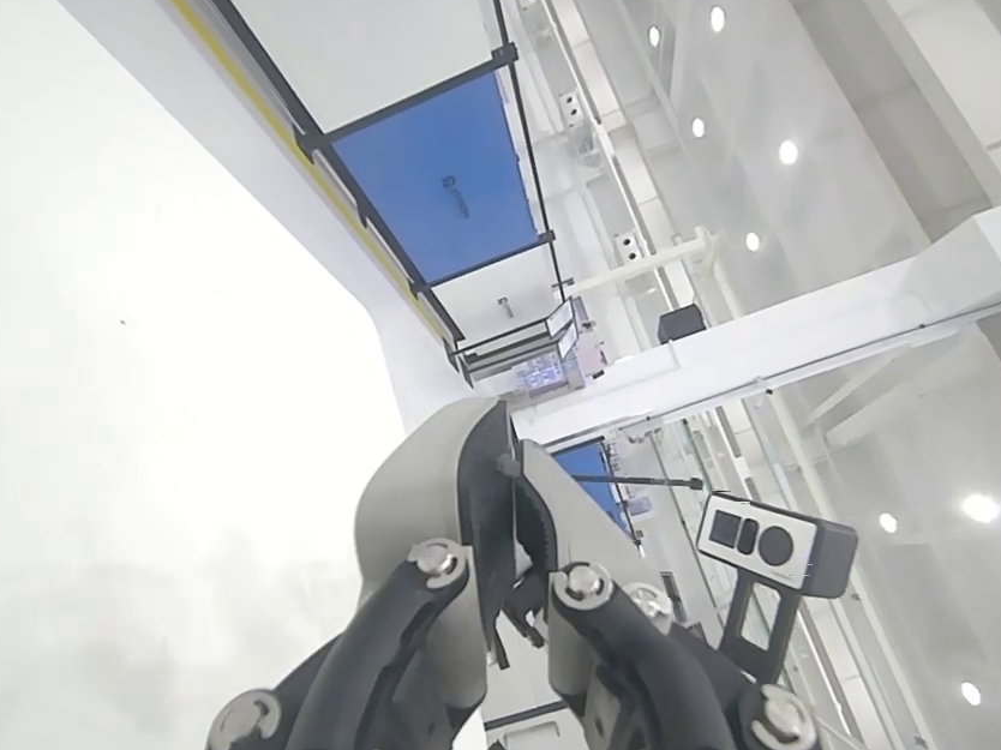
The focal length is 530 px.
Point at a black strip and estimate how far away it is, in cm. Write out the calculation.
Location: (505, 55)
Opposite edges: (303, 147), (517, 51)
Size in the image = sqrt((517 - 303)**2 + (147 - 51)**2) = 235 px
Actual size ~ 79.9 cm
Distance from the camera = focal length * actual size / size in the image = 530 * 79.9 / 235 = 180.2 cm
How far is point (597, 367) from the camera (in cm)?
351.9
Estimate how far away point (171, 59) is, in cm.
137.7
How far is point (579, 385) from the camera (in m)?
3.550
